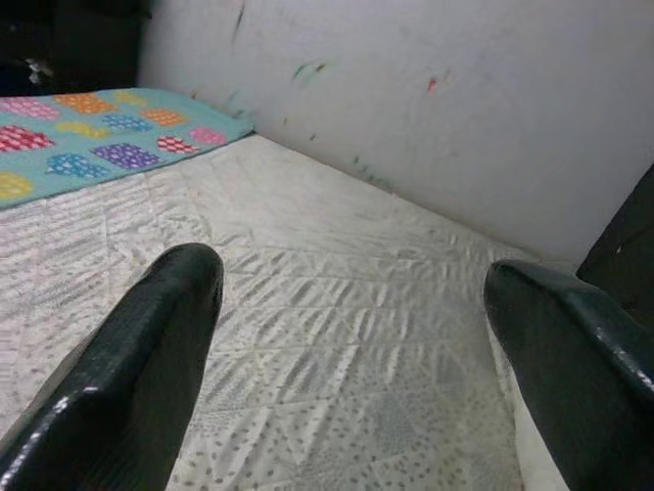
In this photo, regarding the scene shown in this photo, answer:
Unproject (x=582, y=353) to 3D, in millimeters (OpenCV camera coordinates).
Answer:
(41, 18, 67)

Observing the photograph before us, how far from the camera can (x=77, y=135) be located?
1037mm

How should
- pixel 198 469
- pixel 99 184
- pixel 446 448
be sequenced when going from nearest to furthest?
pixel 198 469 < pixel 446 448 < pixel 99 184

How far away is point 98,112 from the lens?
1.203 meters

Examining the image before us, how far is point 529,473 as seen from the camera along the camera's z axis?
54.7 cm

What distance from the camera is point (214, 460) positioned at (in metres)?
0.457

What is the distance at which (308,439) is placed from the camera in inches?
20.45

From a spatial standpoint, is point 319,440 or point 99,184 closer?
point 319,440

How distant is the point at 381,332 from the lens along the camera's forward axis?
2.485 ft

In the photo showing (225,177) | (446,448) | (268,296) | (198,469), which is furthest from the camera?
(225,177)

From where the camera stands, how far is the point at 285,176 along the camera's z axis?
126.7 centimetres

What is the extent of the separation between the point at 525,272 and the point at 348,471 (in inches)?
19.40

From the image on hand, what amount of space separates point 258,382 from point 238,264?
0.279 m

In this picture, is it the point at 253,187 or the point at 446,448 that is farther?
the point at 253,187

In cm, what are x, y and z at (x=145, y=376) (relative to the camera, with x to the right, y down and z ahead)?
(-2.7, 1.9, 6.1)

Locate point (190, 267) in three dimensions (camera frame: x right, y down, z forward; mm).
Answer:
(-29, 5, 86)

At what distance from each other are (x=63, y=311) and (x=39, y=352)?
0.076 meters

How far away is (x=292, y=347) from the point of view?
649 millimetres

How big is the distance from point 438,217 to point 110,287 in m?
1.043

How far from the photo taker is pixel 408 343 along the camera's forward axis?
0.759 m

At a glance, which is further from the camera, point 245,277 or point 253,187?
point 253,187

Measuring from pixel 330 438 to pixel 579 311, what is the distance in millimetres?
521

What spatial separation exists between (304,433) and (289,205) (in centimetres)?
67.4
